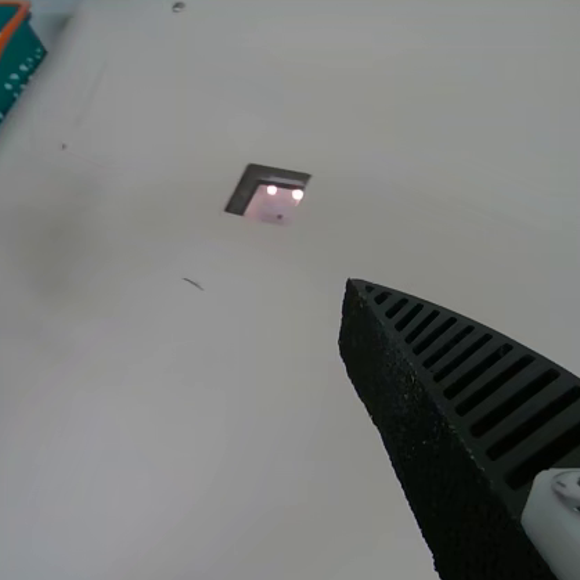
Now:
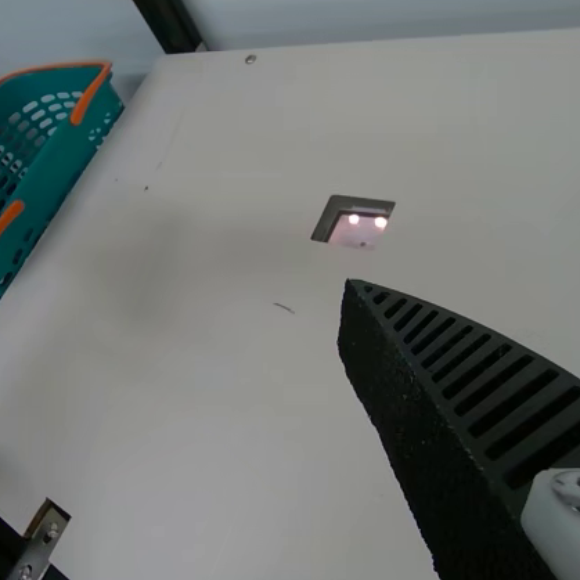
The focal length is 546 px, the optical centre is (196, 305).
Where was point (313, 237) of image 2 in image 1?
[228, 209]
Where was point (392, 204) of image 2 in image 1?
[308, 176]
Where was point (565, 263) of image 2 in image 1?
[470, 248]
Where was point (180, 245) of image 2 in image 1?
[95, 211]
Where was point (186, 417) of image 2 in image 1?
[91, 395]
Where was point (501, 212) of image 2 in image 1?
[415, 191]
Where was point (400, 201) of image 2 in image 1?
[316, 174]
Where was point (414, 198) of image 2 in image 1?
[332, 171]
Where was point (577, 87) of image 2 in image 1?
[501, 59]
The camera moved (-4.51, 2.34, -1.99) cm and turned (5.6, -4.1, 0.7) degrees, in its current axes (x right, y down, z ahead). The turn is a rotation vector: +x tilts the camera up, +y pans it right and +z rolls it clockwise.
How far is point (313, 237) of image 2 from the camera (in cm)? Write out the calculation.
Match in image 1: (228, 209)
Lens distortion: small
Without the rotation = (228, 209) rotated by (-5.6, 4.1, -0.7) degrees = (266, 262)
Shift in x = 266 - 313 = -47 px
Pixels from centre = 266 - 196 = 70 px
Depth = (focal length * move right - pixels from centre * move ahead) / shift = (546 * (-4.51) - 70 * (-1.99)) / (-47) = (-2462.46 - (-139.3)) / (-47) = -2323.16 / (-47) = 49.4 cm
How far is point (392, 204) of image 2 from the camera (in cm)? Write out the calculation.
Match in image 1: (308, 176)
Lens distortion: small
Without the rotation = (308, 176) rotated by (-5.6, 4.1, -0.7) degrees = (346, 228)
Shift in x = 346 - 392 = -46 px
Pixels from centre = 346 - 196 = 150 px
Depth = (focal length * move right - pixels from centre * move ahead) / shift = (546 * (-4.51) - 150 * (-1.99)) / (-46) = (-2462.46 - (-298.5)) / (-46) = -2163.96 / (-46) = 47.0 cm
